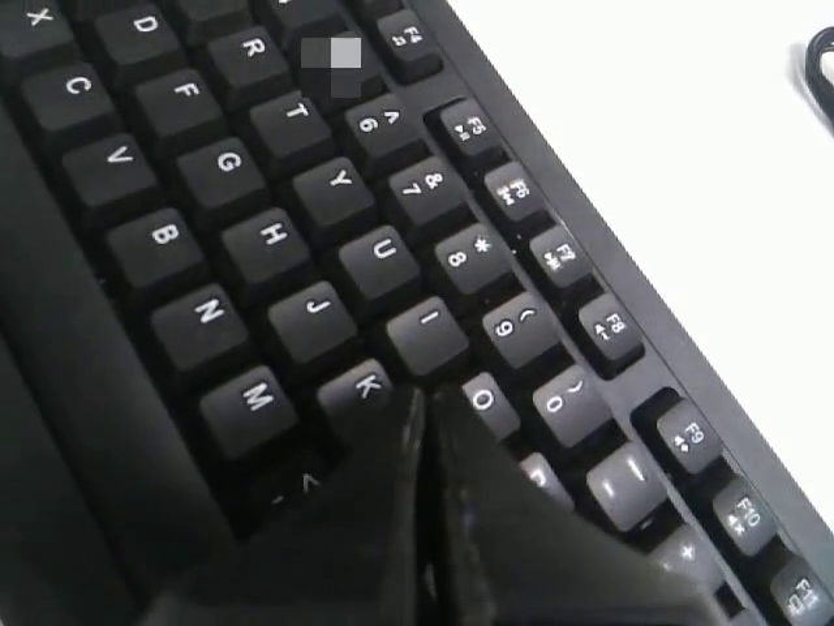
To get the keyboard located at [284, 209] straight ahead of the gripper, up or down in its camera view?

Up

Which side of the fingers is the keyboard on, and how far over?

Left 3.0 centimeters

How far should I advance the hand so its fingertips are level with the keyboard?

3.6 centimeters

